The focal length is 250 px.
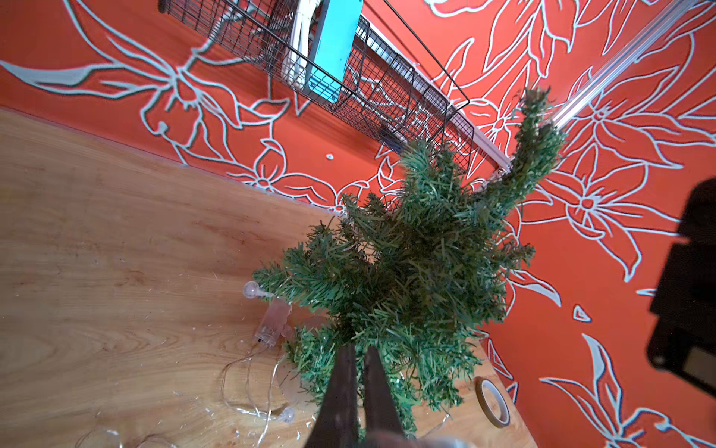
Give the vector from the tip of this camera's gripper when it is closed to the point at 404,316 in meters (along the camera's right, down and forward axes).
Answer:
(0.039, 0.036, 0.136)

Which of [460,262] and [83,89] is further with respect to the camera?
[83,89]

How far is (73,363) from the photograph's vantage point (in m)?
0.251

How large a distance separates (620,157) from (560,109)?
0.680ft

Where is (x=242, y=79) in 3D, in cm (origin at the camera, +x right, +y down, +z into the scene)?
(-22.2, -23.7, 46.2)

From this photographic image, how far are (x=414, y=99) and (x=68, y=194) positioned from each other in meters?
0.626

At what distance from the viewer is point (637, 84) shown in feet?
2.223

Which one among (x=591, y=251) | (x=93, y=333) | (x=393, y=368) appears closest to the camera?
(x=393, y=368)

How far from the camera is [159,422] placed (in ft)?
0.853

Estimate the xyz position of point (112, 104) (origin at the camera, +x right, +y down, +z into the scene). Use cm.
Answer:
(-42.3, -17.8, 42.4)

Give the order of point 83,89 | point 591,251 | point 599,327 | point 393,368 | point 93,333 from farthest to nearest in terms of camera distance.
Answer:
point 591,251 > point 599,327 > point 83,89 > point 93,333 > point 393,368

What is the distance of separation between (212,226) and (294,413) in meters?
0.313

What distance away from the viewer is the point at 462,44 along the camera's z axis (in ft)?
1.794

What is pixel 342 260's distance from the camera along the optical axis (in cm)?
28.1

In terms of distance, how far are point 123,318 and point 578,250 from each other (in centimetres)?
97.0

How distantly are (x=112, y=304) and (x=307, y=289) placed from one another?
0.790 ft

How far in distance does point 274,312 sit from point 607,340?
2.592ft

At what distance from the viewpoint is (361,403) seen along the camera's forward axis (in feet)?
0.713

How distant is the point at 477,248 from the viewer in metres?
0.218

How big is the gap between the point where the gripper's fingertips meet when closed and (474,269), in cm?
15.7

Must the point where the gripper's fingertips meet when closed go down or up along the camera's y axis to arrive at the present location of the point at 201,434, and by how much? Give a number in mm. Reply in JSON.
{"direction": "down", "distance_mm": 171}

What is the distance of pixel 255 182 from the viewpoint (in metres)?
0.611

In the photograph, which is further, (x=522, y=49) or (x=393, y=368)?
(x=522, y=49)

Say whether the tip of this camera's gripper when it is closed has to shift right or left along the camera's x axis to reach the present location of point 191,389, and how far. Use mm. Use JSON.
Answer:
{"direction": "left", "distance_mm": 199}

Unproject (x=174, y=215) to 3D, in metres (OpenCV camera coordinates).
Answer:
(-0.314, -0.002, 0.419)

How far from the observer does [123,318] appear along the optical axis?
0.295 metres

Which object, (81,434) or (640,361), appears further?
(640,361)
